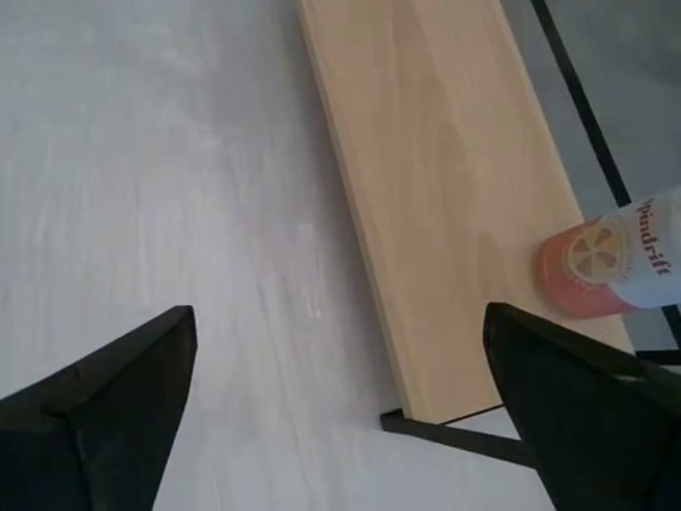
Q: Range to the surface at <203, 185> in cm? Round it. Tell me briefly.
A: About 34 centimetres.
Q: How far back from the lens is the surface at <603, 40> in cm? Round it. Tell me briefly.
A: Estimated at 181 centimetres.
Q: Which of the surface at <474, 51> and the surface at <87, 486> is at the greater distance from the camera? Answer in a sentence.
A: The surface at <474, 51> is the more distant one.
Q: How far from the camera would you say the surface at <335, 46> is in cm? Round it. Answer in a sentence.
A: It's about 36 centimetres away.
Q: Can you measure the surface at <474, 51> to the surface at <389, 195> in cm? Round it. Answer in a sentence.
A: I get 17 centimetres.
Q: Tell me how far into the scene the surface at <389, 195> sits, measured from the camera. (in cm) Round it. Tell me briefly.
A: Estimated at 33 centimetres.
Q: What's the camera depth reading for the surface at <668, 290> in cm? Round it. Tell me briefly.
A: Roughly 27 centimetres from the viewpoint.
